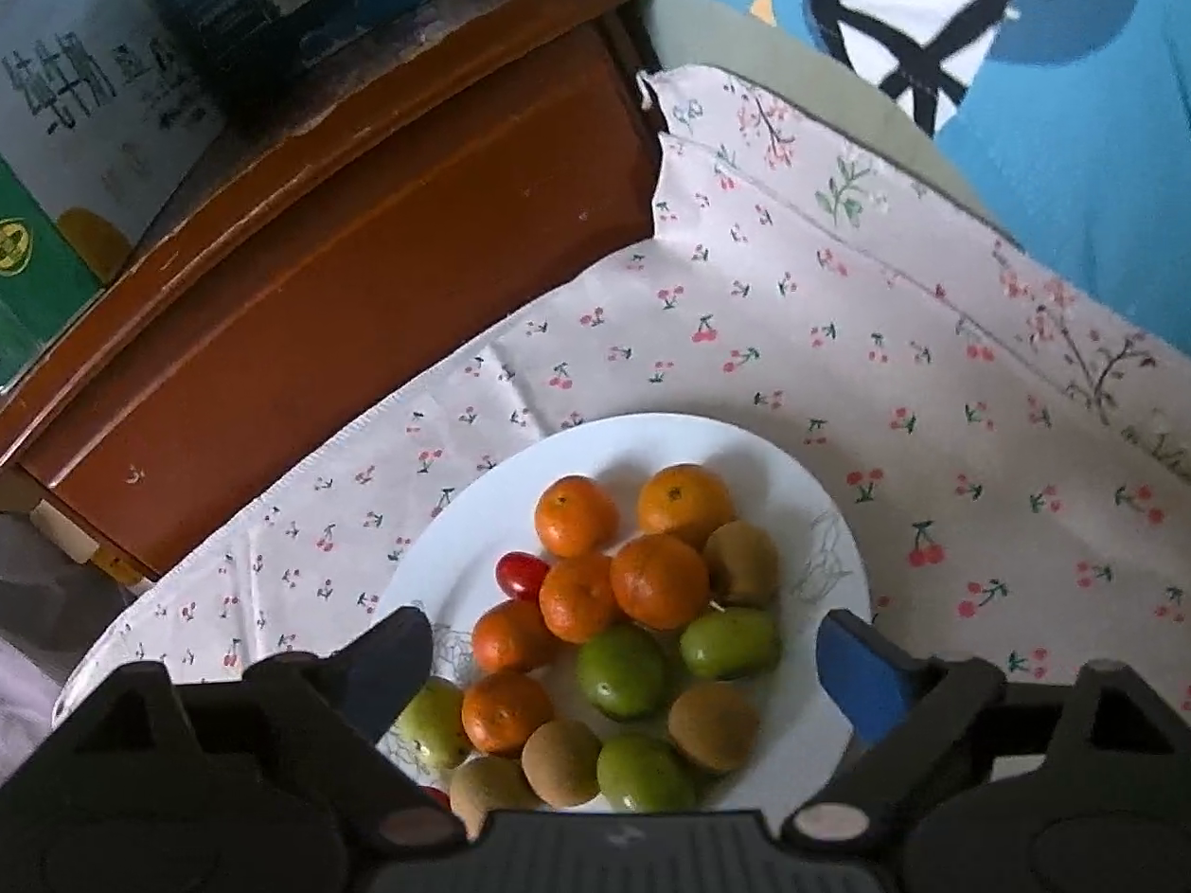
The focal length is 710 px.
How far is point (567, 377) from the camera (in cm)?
35.3
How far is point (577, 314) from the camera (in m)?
0.377
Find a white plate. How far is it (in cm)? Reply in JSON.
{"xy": [445, 575], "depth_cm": 29.5}
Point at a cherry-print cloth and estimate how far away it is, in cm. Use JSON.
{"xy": [1056, 493], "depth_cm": 21.0}
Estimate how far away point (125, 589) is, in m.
0.552
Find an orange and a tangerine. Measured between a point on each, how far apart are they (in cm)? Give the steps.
Orange: pixel (661, 583), depth ≈ 21.8 cm
Tangerine: pixel (577, 600), depth ≈ 23.6 cm
Difference across the image ≈ 2.9 cm
Depth difference = 23.6 − 21.8 = 1.8 cm
Straight-line distance = √(difference across the image² + depth difference²) = √(2.9² + 1.8²) = 3.4 cm
